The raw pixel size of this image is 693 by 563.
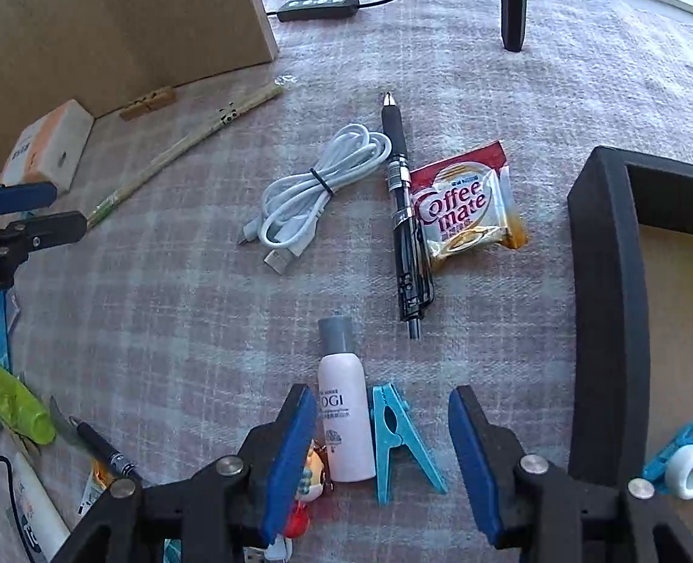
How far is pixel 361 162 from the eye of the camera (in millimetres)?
190

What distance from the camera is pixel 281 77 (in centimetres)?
23.2

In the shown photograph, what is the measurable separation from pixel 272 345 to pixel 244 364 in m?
0.018

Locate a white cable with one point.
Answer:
(313, 194)

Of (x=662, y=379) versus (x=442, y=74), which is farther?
(x=442, y=74)

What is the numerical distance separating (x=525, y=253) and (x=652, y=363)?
8.5 centimetres

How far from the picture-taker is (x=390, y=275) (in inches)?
7.00

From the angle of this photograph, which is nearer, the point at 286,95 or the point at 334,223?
the point at 334,223

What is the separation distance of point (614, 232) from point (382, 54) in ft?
0.629

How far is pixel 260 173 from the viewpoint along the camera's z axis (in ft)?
0.701

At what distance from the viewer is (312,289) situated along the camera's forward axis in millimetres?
184

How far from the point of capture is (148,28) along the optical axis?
0.213 m

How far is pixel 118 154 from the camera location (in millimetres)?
260

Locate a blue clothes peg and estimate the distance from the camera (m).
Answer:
(401, 442), 0.144 m

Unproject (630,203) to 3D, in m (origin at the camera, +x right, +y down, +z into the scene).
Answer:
(0.109, -0.032, 0.113)

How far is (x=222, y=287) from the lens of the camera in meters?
0.197

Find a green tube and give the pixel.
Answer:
(14, 402)

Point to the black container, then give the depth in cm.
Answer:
[599, 280], 12.7 cm

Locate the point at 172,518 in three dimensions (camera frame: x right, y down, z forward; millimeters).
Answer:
(-39, 50, 63)

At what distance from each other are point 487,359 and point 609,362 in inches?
2.20

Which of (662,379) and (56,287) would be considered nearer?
(662,379)

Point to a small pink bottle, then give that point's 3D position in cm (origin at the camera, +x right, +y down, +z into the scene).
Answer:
(343, 420), at (-0.2, 5.6, 14.6)
